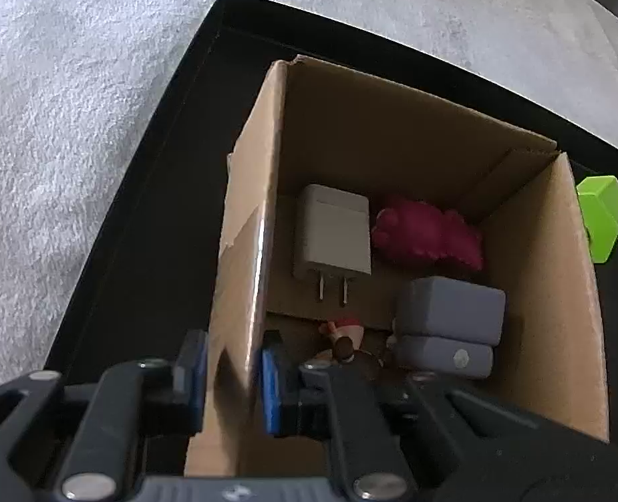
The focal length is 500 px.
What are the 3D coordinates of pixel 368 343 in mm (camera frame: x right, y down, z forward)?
(29, 44, 233)

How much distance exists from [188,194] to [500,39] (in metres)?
0.369

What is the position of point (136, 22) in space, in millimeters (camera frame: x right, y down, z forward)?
(-117, -160, 305)

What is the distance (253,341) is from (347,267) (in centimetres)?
9.8

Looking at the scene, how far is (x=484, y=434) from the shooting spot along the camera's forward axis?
0.273 ft

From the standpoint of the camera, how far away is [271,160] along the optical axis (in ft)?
0.509

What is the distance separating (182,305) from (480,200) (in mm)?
157

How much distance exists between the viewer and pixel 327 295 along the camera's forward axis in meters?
0.231

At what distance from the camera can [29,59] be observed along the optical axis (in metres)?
0.266

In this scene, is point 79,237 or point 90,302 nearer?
point 90,302

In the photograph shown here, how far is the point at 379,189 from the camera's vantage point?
241 millimetres

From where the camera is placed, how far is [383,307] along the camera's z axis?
23.8 cm

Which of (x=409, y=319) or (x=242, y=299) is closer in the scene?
(x=242, y=299)

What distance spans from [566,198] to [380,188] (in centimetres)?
9.1

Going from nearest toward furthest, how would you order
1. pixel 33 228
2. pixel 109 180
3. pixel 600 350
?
pixel 600 350 → pixel 33 228 → pixel 109 180

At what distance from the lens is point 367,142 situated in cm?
21.5

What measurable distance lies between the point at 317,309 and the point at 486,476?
166mm

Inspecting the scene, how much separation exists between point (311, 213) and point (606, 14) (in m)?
0.627

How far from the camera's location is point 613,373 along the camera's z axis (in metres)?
0.291

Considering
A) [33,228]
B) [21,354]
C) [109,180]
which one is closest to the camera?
[21,354]

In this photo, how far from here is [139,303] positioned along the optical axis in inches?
8.63

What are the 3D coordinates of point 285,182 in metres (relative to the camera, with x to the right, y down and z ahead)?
(-0.011, -0.032, 0.236)

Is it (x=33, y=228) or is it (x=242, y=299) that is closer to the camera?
(x=242, y=299)
